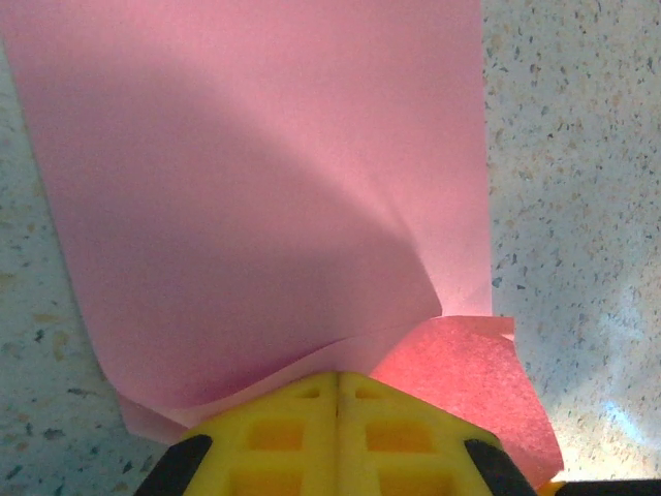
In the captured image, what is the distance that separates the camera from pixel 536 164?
4.86 inches

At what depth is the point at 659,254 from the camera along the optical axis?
17.5 cm

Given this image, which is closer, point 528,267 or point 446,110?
point 446,110

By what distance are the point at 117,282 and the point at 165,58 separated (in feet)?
0.129

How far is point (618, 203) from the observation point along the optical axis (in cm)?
15.1

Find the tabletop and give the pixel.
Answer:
(578,207)

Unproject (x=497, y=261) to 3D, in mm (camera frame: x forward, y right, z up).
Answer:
(119, 50, -4)

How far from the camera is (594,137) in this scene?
138mm

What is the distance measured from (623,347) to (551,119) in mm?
108

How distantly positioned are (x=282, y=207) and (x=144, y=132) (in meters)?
0.028

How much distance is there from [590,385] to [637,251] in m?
0.058

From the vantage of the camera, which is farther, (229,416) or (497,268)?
(497,268)

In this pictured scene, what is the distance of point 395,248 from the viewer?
3.88 inches

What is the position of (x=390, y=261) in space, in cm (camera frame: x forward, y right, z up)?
(9.8, 1.5, -0.4)

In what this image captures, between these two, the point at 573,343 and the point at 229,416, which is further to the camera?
the point at 573,343

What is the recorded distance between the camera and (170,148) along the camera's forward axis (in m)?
0.071

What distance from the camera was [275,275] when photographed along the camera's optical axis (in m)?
0.083

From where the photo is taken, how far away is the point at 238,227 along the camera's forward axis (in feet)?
0.256
